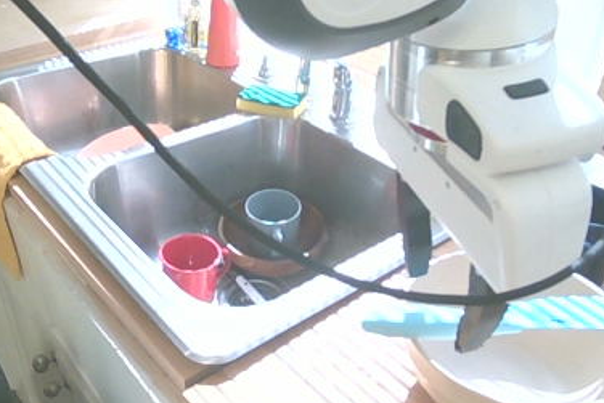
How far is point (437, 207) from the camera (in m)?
0.40
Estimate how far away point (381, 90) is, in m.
0.45
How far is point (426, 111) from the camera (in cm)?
33.5
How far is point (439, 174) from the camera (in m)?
0.38
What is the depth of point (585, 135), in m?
0.29
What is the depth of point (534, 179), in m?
0.30
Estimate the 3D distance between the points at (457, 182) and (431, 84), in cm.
6.8
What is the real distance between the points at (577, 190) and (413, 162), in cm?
12.7
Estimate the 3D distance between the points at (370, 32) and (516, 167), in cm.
9.7
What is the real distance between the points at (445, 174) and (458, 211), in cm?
2.4
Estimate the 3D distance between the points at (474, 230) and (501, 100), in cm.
7.8
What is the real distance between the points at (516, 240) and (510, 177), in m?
0.03
